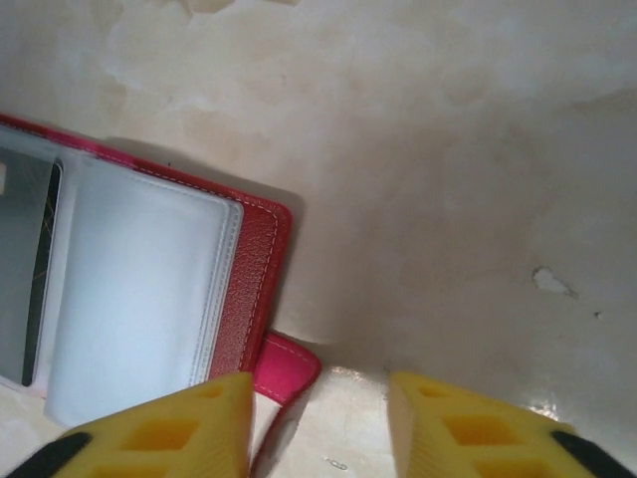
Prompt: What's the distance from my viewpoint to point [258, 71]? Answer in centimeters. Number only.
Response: 11.8

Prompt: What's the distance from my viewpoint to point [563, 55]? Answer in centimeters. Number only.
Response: 9.6

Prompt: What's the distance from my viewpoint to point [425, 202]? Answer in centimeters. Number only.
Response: 10.9

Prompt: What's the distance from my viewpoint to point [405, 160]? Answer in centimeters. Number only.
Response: 10.9

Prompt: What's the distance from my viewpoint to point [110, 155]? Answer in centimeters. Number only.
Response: 13.1

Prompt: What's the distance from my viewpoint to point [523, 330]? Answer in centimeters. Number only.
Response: 10.5

